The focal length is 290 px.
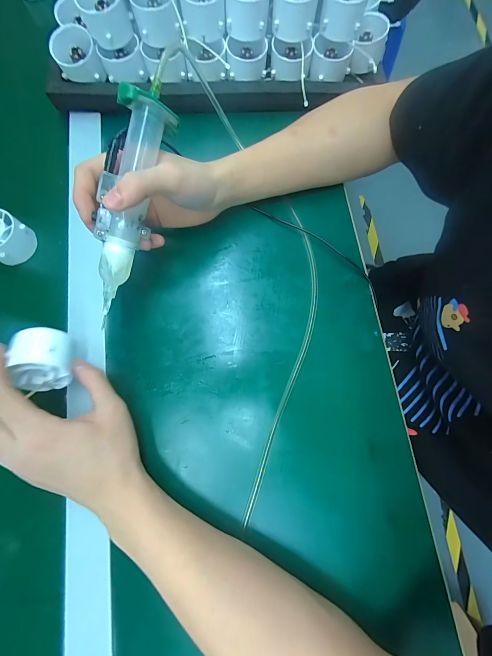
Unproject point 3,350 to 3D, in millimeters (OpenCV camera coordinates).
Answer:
(-200, 19, 236)

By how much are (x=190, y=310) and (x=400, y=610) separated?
0.322 meters

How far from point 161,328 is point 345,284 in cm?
21.6

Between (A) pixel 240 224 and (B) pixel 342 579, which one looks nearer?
(B) pixel 342 579

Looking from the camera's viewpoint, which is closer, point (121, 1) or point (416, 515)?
point (416, 515)

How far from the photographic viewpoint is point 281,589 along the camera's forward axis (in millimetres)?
228

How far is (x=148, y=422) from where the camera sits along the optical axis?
0.956ft

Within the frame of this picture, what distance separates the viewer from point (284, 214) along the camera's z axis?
0.340 m

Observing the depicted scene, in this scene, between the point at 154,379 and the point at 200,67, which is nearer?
the point at 154,379

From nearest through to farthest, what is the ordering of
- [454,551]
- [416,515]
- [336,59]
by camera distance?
1. [454,551]
2. [416,515]
3. [336,59]

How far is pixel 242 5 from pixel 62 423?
463 millimetres

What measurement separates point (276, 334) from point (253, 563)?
206 mm

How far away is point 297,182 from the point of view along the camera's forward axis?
0.327 m

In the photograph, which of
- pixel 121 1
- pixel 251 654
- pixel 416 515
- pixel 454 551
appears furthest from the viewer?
pixel 121 1

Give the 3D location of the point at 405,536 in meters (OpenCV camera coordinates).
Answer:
(0.147, 0.191, 0.263)

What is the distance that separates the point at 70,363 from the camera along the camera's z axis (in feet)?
0.834

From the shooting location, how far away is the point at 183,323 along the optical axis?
315mm

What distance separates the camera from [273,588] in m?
0.226

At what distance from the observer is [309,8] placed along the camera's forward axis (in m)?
0.322

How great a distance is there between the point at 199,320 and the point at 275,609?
252 mm

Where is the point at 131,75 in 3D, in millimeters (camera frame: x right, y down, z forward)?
(-141, -311, 354)

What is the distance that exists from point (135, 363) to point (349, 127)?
13.46 inches

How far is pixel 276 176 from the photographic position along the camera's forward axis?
1.012ft
